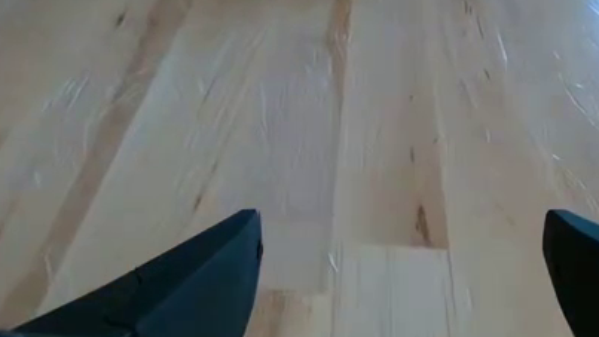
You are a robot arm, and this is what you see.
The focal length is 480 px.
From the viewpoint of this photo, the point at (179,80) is 22.8 cm away.
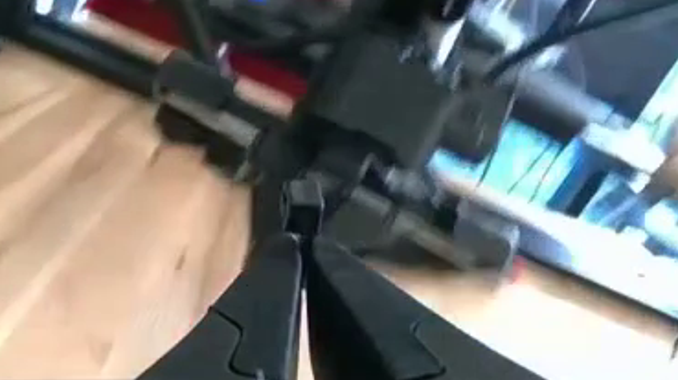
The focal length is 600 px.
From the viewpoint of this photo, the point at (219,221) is 41.0 cm away.
